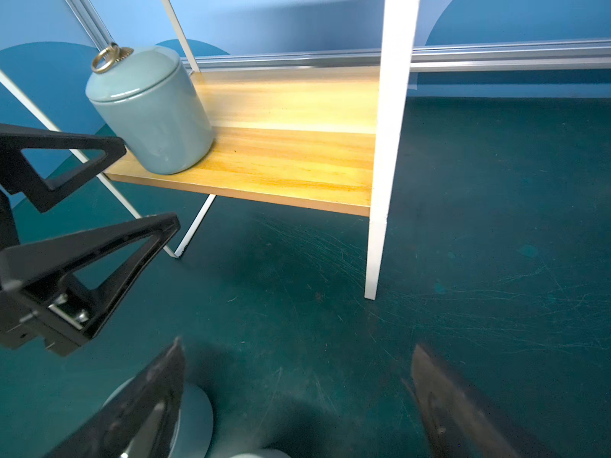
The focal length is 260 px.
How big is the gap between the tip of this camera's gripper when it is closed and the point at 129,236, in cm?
11.5

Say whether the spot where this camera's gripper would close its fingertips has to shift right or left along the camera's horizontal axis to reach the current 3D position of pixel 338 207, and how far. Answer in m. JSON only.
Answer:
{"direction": "right", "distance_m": 0.030}

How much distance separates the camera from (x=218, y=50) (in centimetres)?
58.3

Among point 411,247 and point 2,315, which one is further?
point 411,247

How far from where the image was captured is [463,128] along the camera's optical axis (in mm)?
469

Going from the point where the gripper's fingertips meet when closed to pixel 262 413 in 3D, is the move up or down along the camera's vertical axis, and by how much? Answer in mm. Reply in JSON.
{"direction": "down", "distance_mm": 131}

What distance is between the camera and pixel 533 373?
0.869ft

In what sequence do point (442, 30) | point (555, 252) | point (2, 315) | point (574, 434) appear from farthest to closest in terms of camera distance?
point (442, 30), point (555, 252), point (574, 434), point (2, 315)

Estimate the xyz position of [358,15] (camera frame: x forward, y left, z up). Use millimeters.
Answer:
(463, -96, 365)

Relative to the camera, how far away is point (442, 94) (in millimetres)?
519

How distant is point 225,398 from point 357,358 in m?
0.150

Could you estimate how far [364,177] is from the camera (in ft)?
0.680

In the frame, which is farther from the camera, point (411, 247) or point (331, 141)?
point (411, 247)

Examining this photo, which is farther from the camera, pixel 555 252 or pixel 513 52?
pixel 513 52

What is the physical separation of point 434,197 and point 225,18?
0.538 m

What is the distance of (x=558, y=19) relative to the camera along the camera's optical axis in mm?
399

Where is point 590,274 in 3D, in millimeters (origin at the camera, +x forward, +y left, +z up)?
(308, -321, -48)

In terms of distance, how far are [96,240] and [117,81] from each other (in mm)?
129

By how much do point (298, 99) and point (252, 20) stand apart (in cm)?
37.3

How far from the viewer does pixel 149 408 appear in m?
0.077

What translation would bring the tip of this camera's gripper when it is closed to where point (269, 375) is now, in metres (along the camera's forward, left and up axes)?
(0.193, 0.037, -0.104)

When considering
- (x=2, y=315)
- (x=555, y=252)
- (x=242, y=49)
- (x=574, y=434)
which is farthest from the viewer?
(x=242, y=49)

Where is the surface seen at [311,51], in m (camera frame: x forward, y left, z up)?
(0.527, -0.012, 0.348)

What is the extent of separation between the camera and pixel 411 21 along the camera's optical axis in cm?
9.7

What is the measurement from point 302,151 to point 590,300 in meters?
0.343

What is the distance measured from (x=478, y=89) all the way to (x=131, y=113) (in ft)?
1.887

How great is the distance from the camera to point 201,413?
0.836 feet
